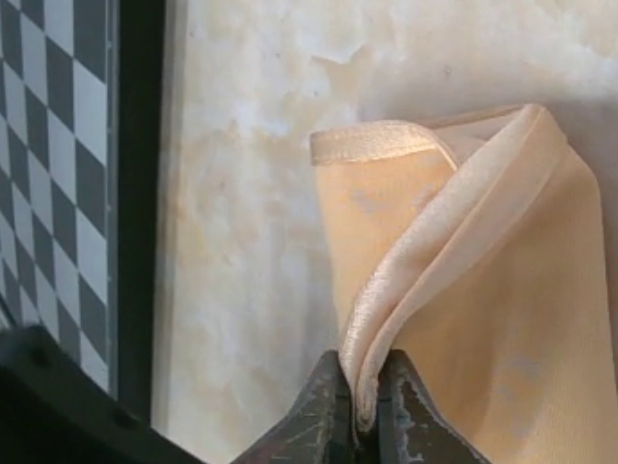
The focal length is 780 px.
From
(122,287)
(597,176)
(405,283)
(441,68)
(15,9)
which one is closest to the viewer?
(405,283)

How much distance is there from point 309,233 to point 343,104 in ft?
0.154

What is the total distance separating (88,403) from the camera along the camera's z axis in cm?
24.1

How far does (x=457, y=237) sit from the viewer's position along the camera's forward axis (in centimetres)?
13.7

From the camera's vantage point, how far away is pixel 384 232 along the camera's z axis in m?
0.184

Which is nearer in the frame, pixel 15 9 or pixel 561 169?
pixel 561 169

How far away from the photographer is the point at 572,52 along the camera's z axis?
0.156 metres

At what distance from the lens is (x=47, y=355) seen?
239 millimetres

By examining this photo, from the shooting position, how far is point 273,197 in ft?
0.877

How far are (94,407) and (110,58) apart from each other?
13.9 centimetres

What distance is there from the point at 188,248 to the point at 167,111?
5.7 cm

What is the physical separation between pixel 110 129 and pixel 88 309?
0.109m

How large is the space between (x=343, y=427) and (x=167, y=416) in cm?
30.3

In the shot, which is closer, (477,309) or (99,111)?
(477,309)

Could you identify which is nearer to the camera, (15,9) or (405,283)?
(405,283)

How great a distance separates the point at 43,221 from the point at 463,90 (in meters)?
0.304

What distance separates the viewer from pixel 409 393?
0.116 metres

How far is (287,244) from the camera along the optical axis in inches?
10.44

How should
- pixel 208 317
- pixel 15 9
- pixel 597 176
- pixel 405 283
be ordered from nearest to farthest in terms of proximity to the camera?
1. pixel 405 283
2. pixel 597 176
3. pixel 208 317
4. pixel 15 9

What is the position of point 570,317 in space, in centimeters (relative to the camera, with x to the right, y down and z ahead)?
(5.4, 1.8, 15.4)

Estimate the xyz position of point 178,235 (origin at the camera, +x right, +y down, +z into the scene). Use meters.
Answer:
(-0.055, 0.002, 0.339)

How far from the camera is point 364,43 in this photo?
21.3 centimetres

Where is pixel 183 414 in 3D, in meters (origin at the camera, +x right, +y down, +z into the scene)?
(-0.058, 0.087, 0.372)
